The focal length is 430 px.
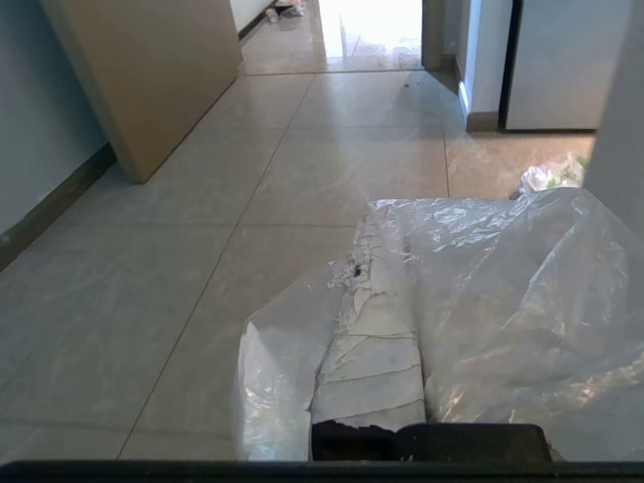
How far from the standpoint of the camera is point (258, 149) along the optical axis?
1.620 m

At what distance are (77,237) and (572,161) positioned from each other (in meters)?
1.428

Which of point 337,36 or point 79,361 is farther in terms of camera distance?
point 337,36

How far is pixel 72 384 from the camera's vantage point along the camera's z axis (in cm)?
93.0

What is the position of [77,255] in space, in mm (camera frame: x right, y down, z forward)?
(-670, 40, 1266)

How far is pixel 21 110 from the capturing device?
1.321 metres

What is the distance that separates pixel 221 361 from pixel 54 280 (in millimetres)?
576

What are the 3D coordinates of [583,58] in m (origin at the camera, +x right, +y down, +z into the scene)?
(0.828, -0.580, 1.294)

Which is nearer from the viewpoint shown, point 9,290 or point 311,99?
point 9,290

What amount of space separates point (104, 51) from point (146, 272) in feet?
2.213

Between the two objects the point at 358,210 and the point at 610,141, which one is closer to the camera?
the point at 610,141

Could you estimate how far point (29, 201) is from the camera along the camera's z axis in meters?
1.354

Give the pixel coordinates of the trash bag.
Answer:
(525, 302)

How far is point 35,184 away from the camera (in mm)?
1368

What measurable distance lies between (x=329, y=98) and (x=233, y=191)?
29.54 inches

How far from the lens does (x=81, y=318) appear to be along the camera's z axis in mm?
1076

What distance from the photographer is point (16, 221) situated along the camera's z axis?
131.0cm

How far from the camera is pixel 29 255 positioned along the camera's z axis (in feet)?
4.245
